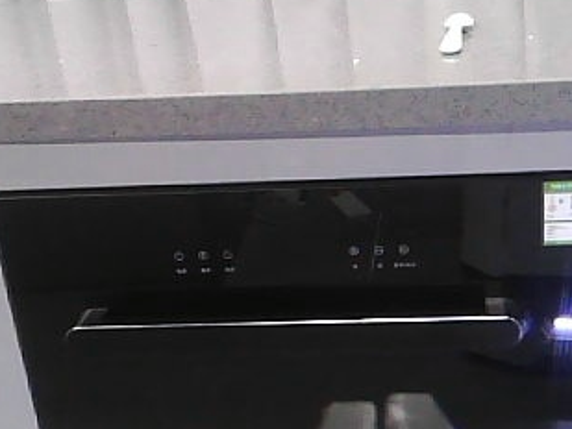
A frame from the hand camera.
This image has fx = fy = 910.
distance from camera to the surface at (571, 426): 92.9 cm
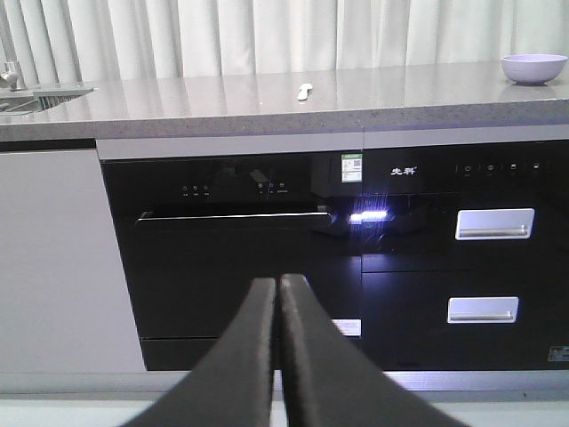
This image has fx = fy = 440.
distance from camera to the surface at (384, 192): 97.9 cm
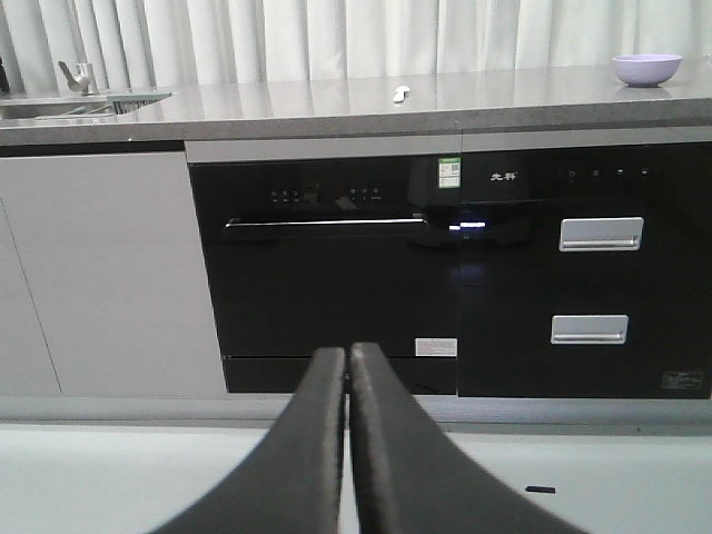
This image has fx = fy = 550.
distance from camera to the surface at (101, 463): 136.9 cm
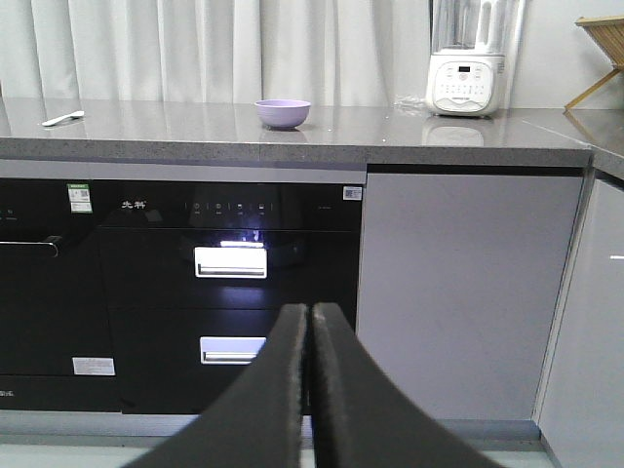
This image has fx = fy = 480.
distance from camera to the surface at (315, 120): 128.4 cm
